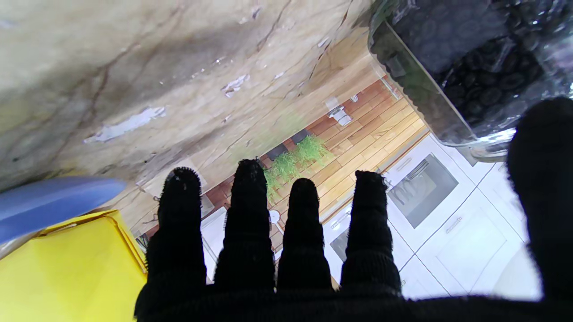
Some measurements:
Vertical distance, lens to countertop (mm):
58
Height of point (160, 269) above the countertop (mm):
60
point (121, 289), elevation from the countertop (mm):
57
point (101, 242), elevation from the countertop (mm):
25
